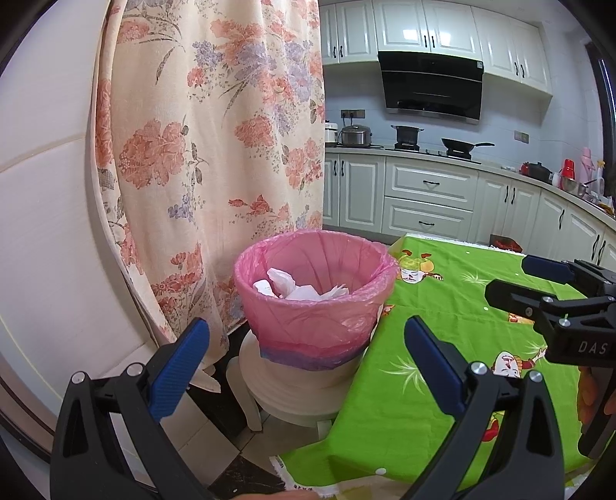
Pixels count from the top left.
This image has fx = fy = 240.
(1) I need to know: is the surface at 480,193 over 300 cm from the camera? Write 1 for yes and 0 for no.
Solution: 0
(2) Taking depth into account, what's the distance between the surface at 143,259 and the surface at 129,316?
Solution: Approximately 8.6 cm
(3) Where in the image can you see a pink-lined bin? Write "missing" for anything that's not in the picture.
Solution: 315,319
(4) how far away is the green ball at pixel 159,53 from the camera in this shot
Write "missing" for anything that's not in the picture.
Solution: missing
